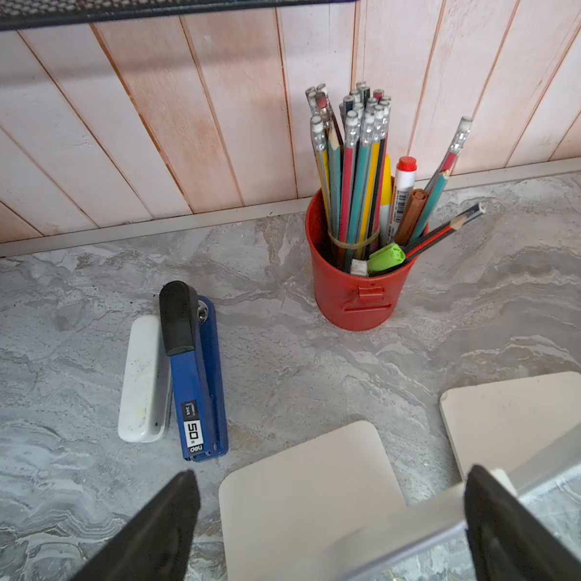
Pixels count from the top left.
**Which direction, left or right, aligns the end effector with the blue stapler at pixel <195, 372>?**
That's left.

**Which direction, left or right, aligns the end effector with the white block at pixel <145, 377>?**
That's left.

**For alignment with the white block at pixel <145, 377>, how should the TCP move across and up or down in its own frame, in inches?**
The sideways and vertical offset from the gripper's axis to the white block at pixel <145, 377> is 6.3 inches left and 3.8 inches down.

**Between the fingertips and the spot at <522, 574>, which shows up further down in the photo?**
In the photo, the spot at <522, 574> appears further down.

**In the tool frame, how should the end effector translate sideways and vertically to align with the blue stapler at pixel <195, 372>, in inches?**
In the tool frame, pointing the fingers straight at the blue stapler at pixel <195, 372> calls for a shift of 4.5 inches left and 3.6 inches down.

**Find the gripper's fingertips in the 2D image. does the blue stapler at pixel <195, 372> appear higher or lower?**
In the 2D image, the blue stapler at pixel <195, 372> appears higher than the gripper's fingertips.

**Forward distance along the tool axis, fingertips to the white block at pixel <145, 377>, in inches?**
The white block at pixel <145, 377> is 6.3 inches ahead.

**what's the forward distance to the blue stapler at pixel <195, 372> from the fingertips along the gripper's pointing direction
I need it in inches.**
6.2 inches ahead.

